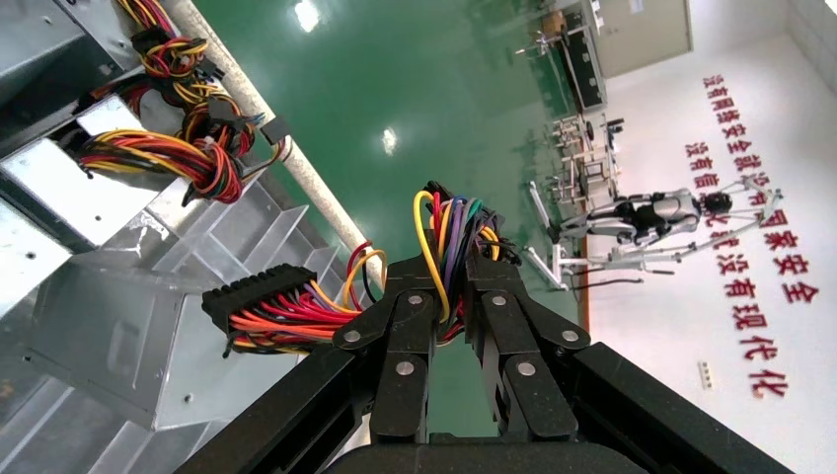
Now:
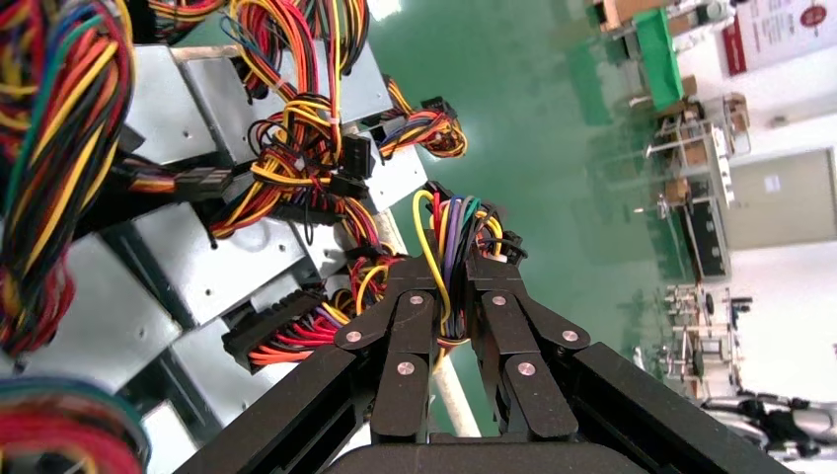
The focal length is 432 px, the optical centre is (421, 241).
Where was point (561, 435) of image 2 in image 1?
on the gripper
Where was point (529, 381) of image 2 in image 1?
on the gripper
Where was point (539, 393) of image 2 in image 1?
on the gripper
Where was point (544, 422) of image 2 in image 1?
on the gripper
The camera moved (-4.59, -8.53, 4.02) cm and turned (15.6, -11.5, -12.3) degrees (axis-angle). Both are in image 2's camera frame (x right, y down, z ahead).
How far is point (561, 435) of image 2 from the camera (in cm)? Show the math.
In image 1: it moves with the camera, so can't triangulate
Depth ≈ 7.2 cm
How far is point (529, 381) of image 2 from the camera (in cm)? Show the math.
In image 1: it moves with the camera, so can't triangulate
Depth ≈ 8.4 cm
